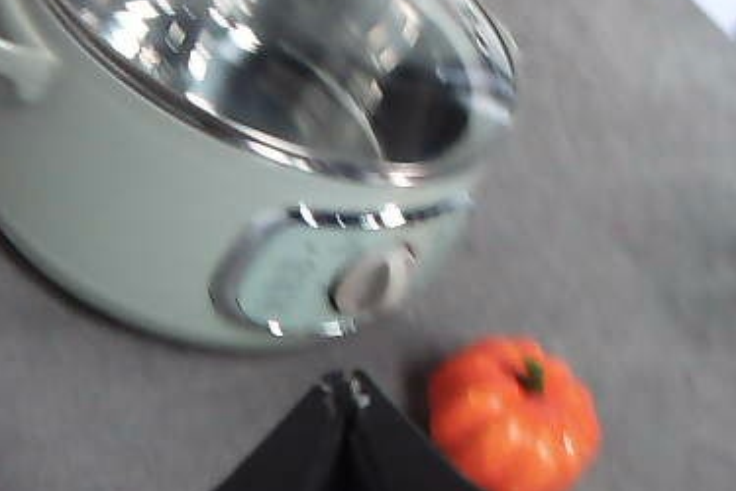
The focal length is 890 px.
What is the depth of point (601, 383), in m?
0.530
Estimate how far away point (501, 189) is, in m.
0.627
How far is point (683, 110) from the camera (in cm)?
85.9
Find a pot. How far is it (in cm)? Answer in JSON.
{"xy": [201, 122], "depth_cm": 31.5}
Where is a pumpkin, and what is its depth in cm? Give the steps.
Location: (515, 421)
Edges: (451, 356), (576, 481)
Apparent size = √((576 - 451)² + (481 - 356)²) = 177 px
Real size ≈ 8.1 cm
Distance = focal length · real size / apparent size = 890 · 8.1 / 177 = 40.7 cm
